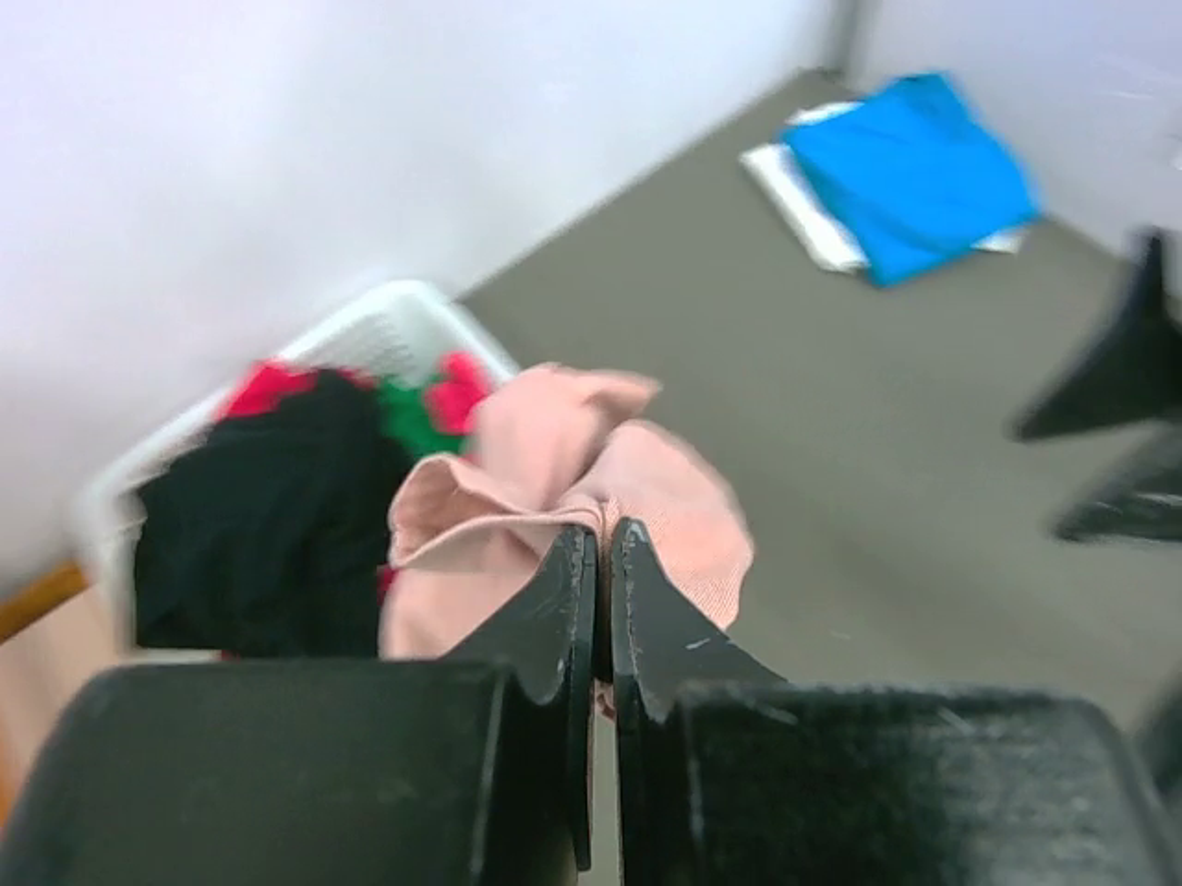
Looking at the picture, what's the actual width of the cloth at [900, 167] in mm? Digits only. 193
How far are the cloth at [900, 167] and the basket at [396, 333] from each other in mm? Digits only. 541
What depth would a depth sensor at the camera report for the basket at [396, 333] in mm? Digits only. 685
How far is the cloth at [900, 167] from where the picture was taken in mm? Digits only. 745
